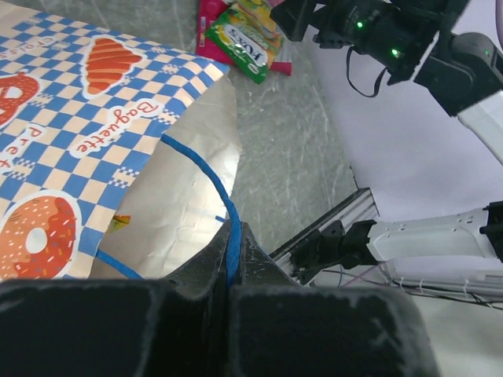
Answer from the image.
Q1. I need the 3D location of the green packet in the camera's coordinate frame (x right, y down, z forward). What is it in m?
A1. (-0.023, -0.300, 0.577)

